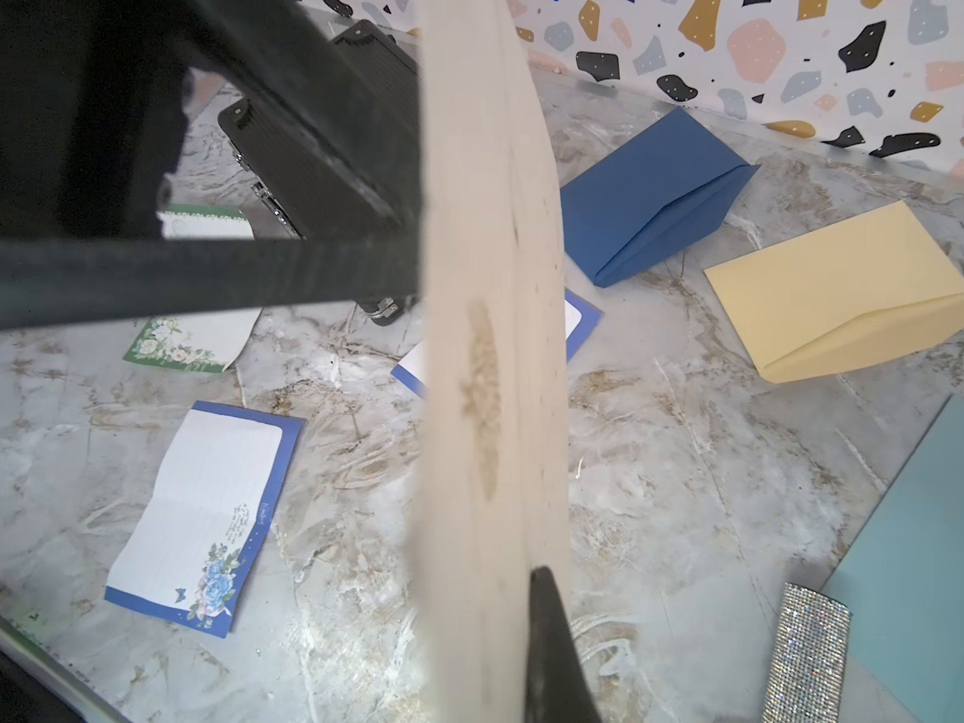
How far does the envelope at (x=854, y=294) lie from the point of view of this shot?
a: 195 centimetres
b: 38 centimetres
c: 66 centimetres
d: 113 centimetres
b
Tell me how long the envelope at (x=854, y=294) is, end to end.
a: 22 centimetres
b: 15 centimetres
a
